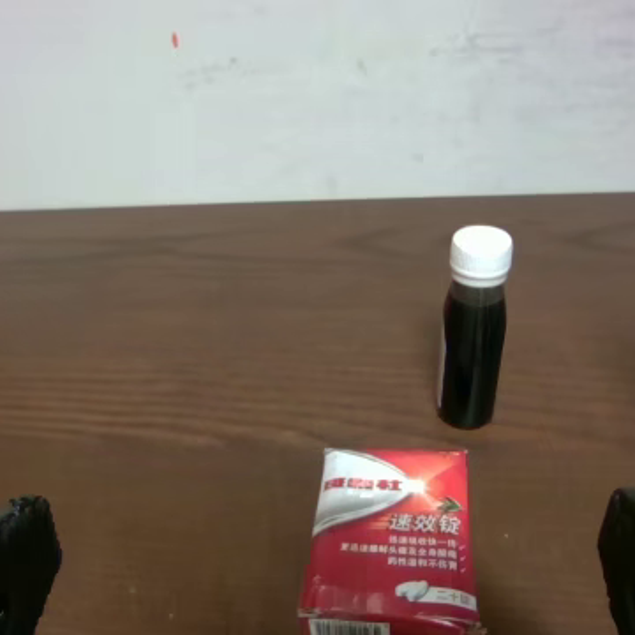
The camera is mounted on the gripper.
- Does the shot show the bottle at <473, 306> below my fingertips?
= No.
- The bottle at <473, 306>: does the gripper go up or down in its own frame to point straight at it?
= down
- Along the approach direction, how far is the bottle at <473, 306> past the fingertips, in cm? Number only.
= 19.1
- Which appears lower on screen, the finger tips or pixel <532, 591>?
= Pixel <532, 591>.
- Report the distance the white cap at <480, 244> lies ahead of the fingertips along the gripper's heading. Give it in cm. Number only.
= 19.1
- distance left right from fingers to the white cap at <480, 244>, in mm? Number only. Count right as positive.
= 80
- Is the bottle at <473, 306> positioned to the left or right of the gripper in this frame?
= right
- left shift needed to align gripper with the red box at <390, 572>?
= No.
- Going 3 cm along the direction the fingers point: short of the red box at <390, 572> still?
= Yes.
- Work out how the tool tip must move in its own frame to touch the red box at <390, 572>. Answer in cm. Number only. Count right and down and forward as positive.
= (2.7, 9.3, 6.8)
